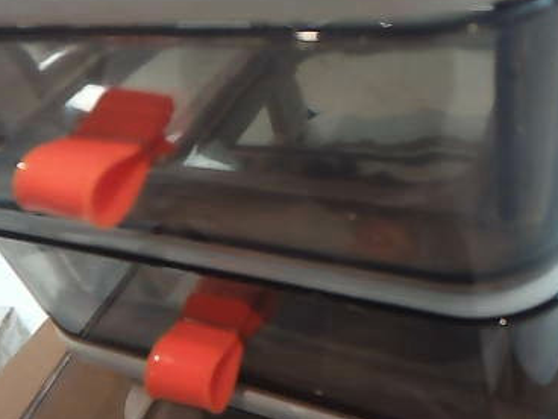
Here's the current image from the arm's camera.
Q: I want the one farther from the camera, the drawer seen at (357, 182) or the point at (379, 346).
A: point at (379, 346)
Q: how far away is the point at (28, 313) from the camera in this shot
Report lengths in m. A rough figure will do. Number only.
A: 0.41
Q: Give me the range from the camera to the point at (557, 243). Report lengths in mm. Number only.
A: 97
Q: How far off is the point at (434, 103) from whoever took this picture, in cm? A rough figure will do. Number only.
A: 8
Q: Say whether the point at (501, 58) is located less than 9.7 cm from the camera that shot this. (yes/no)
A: yes
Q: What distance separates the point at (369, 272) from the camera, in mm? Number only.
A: 105
